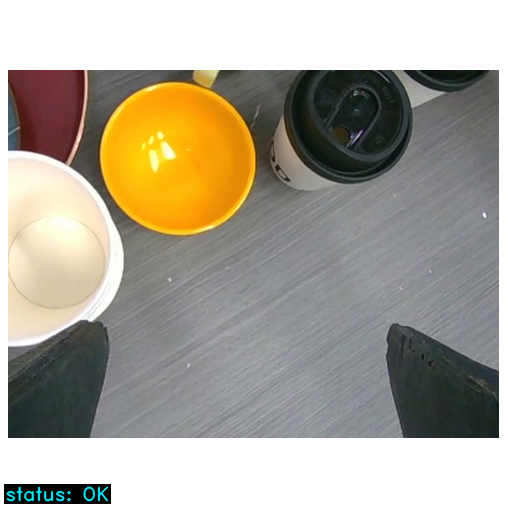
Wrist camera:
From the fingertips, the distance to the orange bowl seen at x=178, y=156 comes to 27.4 cm.
